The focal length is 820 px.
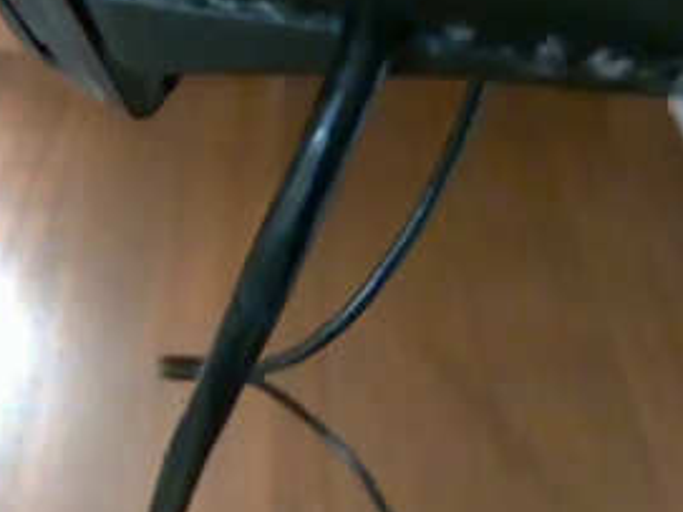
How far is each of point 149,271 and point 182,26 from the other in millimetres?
612

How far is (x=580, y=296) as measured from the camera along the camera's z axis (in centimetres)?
70.9

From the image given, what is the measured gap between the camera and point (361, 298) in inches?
26.11

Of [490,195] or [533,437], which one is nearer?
[533,437]

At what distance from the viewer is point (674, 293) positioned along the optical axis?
0.720 meters

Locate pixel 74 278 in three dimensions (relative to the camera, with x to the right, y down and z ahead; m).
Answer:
(-0.226, 0.019, 0.678)

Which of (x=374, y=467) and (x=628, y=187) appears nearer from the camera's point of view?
(x=374, y=467)

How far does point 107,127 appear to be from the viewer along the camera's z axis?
81.9cm

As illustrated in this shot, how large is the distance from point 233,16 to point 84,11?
22 millimetres

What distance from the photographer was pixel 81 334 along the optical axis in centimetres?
63.9

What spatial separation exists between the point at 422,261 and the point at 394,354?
4.23 inches

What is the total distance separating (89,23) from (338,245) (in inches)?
24.57

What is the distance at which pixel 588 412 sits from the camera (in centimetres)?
62.7

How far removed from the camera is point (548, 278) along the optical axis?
0.720 m

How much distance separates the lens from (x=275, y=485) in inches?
22.14

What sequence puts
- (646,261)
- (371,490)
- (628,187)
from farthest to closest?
(628,187) > (646,261) > (371,490)

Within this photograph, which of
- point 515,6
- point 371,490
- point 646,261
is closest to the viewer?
point 515,6

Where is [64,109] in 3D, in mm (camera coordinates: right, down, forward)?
(-286, -150, 834)

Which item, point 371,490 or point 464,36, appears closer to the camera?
point 464,36

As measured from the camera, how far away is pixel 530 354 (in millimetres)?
661

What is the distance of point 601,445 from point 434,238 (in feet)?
0.765

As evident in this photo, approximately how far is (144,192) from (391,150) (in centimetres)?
24.7

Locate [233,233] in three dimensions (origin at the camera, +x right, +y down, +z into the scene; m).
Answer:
(-0.097, -0.020, 0.728)
